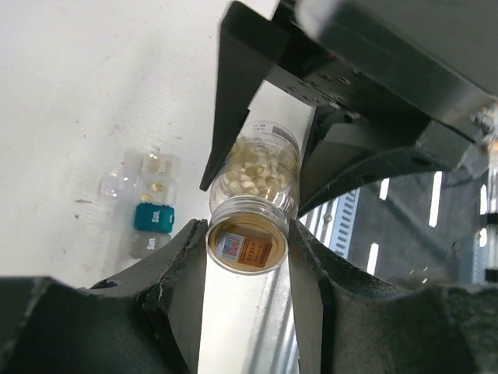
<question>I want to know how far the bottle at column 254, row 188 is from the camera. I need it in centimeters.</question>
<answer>15.6 centimeters</answer>
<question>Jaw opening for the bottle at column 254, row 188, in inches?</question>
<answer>1.9 inches</answer>
